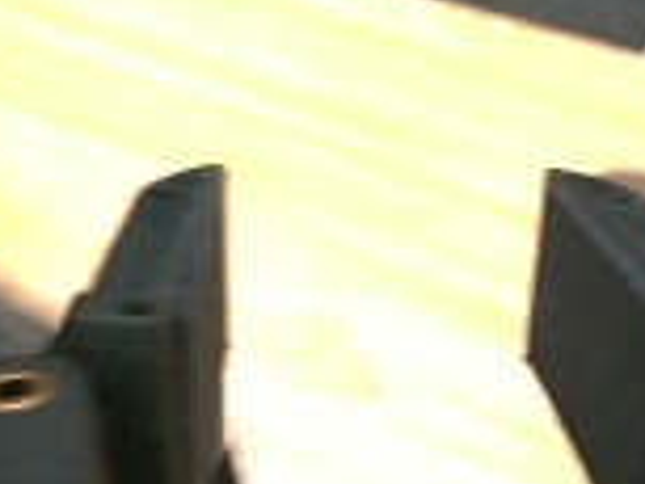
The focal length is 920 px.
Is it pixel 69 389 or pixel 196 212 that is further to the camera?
pixel 196 212

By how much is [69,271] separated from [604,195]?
199mm

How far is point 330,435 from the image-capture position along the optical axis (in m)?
0.228

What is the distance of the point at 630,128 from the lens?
1.002ft

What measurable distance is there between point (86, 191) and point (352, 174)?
0.277ft

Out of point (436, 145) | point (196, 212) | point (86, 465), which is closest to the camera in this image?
point (86, 465)

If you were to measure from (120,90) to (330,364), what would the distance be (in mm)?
139

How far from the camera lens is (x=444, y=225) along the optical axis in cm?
27.7

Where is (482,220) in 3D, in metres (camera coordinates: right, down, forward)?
(0.048, -0.007, 0.278)

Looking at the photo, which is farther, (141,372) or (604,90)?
(604,90)

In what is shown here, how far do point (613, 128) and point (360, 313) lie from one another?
116 millimetres

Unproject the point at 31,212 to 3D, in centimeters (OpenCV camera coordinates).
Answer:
(-9.0, -0.9, 28.3)

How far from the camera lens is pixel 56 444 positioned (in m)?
0.063

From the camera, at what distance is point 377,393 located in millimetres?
236

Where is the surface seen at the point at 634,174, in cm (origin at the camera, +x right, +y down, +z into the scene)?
(9.8, -2.2, 29.1)

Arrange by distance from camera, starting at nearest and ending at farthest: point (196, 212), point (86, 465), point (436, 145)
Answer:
point (86, 465) < point (196, 212) < point (436, 145)

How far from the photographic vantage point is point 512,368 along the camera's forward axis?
0.241 m

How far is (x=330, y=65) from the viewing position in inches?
13.08

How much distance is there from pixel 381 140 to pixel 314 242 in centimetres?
5.0

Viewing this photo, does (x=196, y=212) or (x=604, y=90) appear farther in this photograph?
(x=604, y=90)

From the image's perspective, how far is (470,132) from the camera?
30.6cm

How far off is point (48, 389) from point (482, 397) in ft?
0.589

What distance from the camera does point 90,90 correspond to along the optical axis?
1.064ft
